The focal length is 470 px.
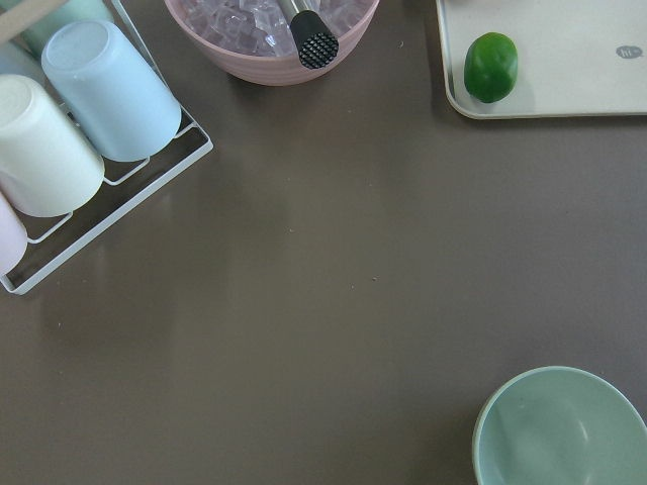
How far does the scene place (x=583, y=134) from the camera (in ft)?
1.547

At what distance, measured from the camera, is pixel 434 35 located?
500 mm

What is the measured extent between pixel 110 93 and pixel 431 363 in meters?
0.331

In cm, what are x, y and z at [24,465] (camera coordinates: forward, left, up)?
(39.1, 25.0, -18.4)

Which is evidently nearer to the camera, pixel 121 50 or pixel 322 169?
pixel 121 50

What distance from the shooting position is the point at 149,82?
0.341 meters

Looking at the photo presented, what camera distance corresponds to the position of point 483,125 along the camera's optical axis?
0.474 m

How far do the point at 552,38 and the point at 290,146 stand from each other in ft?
0.995

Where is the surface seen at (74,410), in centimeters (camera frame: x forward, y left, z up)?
(40.2, 21.4, -14.2)

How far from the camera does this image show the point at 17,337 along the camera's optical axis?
418 mm

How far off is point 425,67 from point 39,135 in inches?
14.28

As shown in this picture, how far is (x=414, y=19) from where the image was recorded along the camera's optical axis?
1.660ft

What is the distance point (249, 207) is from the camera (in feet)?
1.477

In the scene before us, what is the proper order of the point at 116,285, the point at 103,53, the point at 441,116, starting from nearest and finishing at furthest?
the point at 103,53 < the point at 116,285 < the point at 441,116

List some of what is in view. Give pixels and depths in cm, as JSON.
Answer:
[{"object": "pink ice bowl", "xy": [274, 41], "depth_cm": 42.9}]

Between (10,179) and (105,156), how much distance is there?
6.9 cm

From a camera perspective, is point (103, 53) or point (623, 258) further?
point (623, 258)

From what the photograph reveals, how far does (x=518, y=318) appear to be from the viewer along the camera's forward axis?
0.425m
